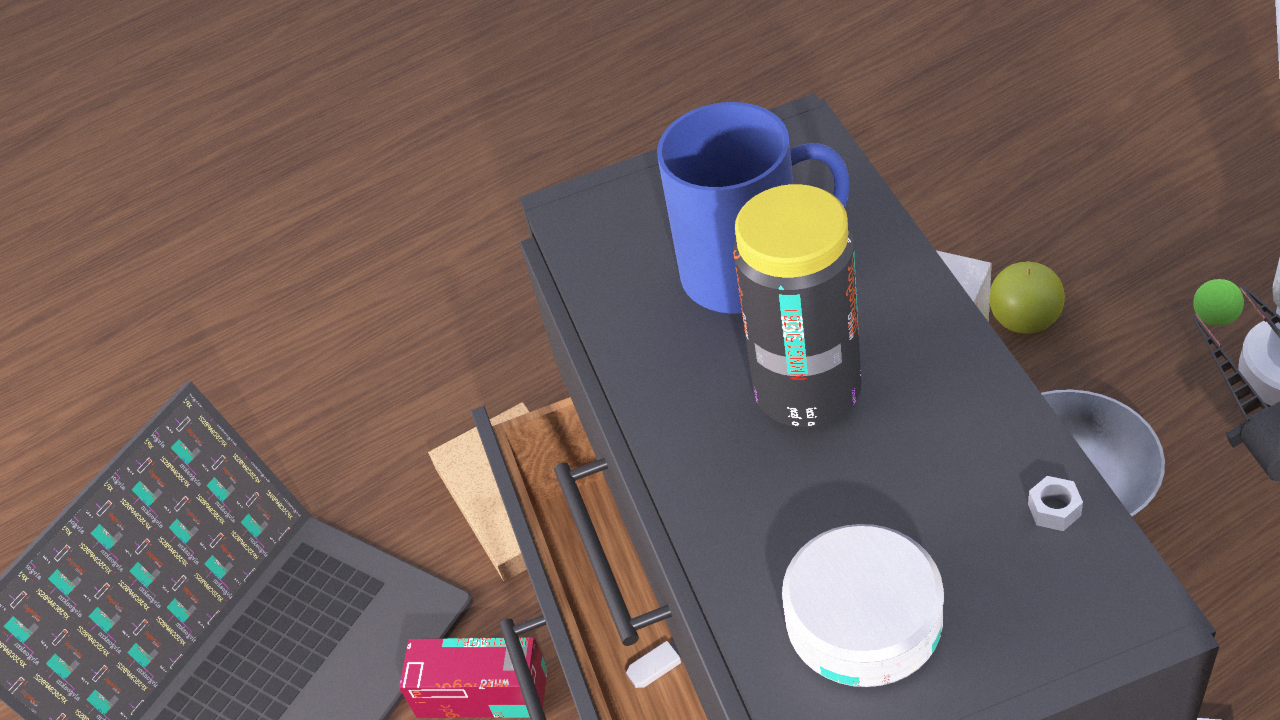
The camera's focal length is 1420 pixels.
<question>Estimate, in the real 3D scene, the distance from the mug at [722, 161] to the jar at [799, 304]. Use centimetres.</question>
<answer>They're about 19.6 centimeters apart.</answer>
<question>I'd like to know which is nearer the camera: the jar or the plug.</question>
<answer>The jar is closest.</answer>
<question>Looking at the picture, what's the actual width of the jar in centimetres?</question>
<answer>6.5 centimeters, roughly.</answer>
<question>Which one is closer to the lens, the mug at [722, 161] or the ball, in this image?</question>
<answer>Going with the mug.</answer>
